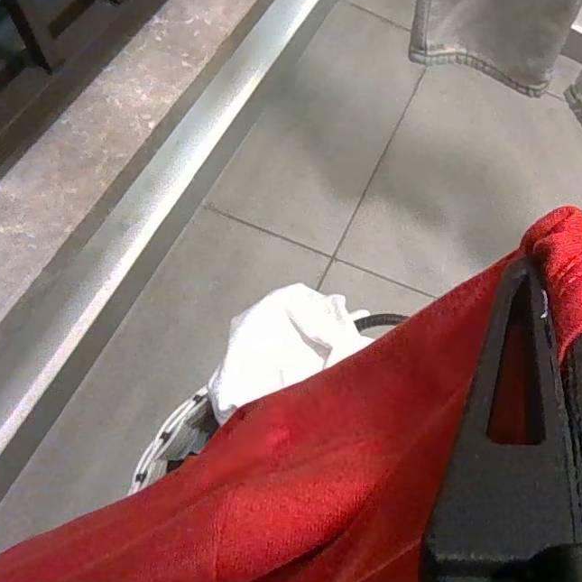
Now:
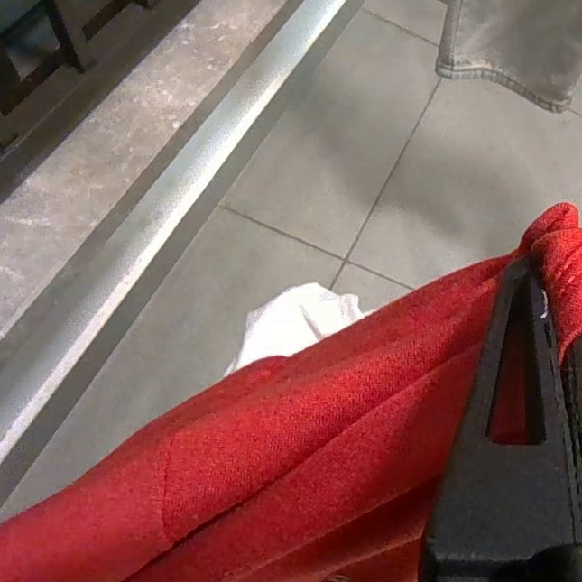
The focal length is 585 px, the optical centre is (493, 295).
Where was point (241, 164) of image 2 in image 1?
[222, 163]
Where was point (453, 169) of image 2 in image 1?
[439, 161]
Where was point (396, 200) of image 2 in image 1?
[382, 195]
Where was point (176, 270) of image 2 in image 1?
[159, 273]
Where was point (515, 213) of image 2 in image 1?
[505, 205]
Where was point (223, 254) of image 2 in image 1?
[207, 255]
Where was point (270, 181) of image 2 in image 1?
[252, 179]
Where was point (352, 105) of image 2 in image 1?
[334, 98]
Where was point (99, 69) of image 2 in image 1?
[68, 68]
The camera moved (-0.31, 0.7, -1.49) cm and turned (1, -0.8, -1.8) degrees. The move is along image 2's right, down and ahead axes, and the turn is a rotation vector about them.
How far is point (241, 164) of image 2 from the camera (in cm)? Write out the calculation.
In image 1: (222, 163)
Lens distortion: small
With the camera's turn undone = (222, 163) rotated by (-1, 0.8, 1.8) degrees = (237, 166)
Shift in x = 237 - 241 = -4 px, too small to triangulate
Depth ≈ 123.2 cm
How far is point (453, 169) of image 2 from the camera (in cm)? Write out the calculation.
In image 1: (439, 161)
Lens distortion: small
With the camera's turn undone = (439, 161) rotated by (-1, 0.8, 1.8) degrees = (451, 170)
Shift in x = 451 - 453 = -2 px, too small to triangulate
Depth ≈ 141.1 cm
